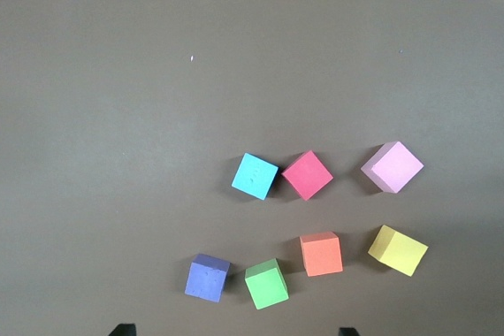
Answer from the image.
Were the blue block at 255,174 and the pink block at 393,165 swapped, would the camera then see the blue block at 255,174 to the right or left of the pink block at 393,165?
right

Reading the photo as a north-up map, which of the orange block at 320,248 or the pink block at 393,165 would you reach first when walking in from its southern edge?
the orange block

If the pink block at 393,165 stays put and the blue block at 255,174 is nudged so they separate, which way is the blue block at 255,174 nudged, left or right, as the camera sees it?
left

